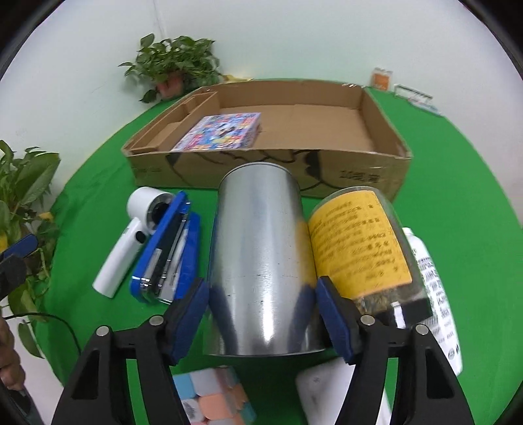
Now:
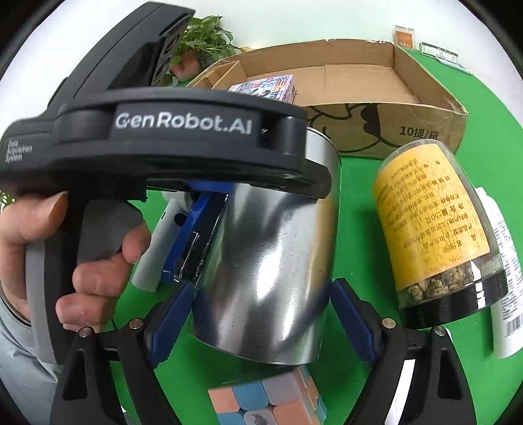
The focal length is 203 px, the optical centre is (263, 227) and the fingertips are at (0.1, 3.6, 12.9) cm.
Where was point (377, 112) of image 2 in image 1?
[319, 157]
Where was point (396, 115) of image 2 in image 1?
[337, 160]
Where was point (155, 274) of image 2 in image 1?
[113, 283]
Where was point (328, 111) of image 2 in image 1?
[274, 155]
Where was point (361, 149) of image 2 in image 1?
[303, 189]
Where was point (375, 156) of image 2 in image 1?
[316, 196]
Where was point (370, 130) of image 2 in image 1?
[312, 173]
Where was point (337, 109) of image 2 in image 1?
[282, 153]
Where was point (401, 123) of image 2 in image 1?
[342, 167]
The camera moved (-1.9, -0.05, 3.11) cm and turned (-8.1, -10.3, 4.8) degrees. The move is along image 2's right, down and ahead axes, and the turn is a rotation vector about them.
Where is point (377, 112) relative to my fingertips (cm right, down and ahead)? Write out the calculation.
In image 1: (319, 157)
Lens distortion: too large to triangulate
Depth: about 13.8 cm
Right of the camera: about 10.2 cm
Down from the camera: about -10.3 cm
Offset = (right, down, depth) - fingertips = (10.2, -10.3, 13.8) - (0.1, 3.6, 12.9) = (10.1, -13.9, 0.9) cm
Between the fingers? no
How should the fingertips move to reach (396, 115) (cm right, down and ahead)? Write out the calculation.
In image 1: (337, 160)
Lens distortion: too large to triangulate
Depth: about 13.1 cm
Right of the camera: about 12.0 cm
Down from the camera: about -10.0 cm
Offset = (right, down, depth) - fingertips = (12.0, -10.0, 13.1) - (0.1, 3.6, 12.9) = (11.9, -13.6, 0.2) cm
Between the fingers? no
